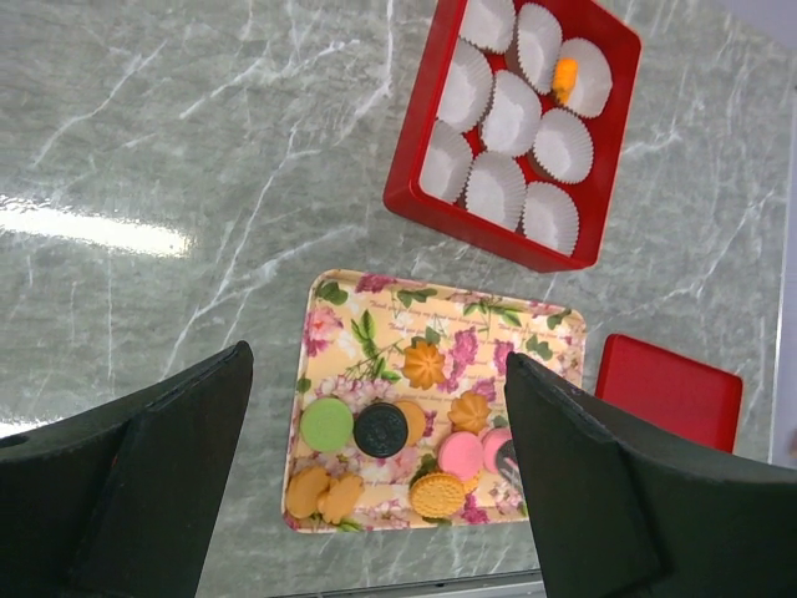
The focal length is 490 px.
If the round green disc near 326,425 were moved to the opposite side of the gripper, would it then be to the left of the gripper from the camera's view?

No.

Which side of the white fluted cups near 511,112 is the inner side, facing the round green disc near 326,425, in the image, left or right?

Left.

